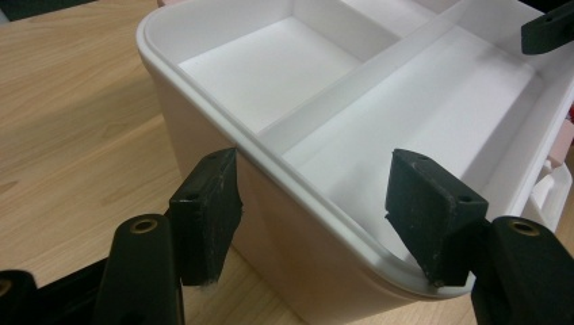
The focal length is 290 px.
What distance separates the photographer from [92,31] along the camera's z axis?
0.315 meters

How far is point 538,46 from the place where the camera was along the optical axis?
17.6cm

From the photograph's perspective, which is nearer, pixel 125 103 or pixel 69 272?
pixel 69 272

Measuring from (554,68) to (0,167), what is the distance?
38.8cm

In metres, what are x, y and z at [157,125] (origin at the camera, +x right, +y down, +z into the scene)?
(-0.112, -0.033, 0.254)

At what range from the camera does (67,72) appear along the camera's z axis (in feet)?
0.902

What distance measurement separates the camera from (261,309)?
184 mm

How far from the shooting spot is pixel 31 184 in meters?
0.208

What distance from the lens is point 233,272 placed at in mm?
194

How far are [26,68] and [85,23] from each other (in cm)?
8.6

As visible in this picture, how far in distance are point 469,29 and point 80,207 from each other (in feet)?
1.022

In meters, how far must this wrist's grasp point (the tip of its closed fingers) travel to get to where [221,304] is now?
0.118

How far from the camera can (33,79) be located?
264 millimetres

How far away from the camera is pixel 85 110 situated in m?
0.253

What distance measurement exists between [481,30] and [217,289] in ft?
0.857

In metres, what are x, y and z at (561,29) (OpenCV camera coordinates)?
(0.156, -0.076, 0.167)

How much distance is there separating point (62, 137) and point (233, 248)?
166 mm

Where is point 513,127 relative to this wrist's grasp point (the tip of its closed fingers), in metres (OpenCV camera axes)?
(0.126, -0.028, 0.060)

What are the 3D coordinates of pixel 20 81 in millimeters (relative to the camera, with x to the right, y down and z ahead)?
(-238, -72, 261)

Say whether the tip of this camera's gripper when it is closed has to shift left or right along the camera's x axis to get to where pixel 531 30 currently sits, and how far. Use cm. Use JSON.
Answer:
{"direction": "right", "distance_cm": 13.4}

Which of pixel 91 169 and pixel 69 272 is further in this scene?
pixel 91 169

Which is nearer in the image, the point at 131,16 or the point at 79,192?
the point at 79,192

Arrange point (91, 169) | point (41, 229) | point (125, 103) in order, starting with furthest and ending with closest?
point (125, 103) > point (91, 169) > point (41, 229)

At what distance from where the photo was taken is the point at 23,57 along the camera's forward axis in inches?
10.94

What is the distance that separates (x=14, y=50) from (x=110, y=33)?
3.37 inches

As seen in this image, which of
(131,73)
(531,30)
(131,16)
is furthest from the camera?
(131,16)

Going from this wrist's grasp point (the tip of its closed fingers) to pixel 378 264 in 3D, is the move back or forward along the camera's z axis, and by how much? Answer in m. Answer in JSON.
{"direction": "back", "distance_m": 0.041}
